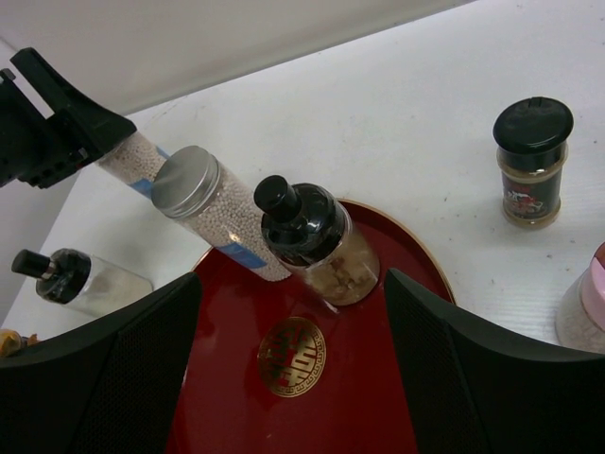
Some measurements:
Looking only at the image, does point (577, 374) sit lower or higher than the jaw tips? Lower
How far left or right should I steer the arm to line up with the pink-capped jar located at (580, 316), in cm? Right by 15.3 cm
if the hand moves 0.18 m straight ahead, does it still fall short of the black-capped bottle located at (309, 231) No
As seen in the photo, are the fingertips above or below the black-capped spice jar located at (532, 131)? Below
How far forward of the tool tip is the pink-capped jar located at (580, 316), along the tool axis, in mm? 9 mm
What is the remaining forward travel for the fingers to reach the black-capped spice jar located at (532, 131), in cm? 10.1 cm
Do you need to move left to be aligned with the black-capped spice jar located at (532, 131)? No
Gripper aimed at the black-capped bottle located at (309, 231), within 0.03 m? No
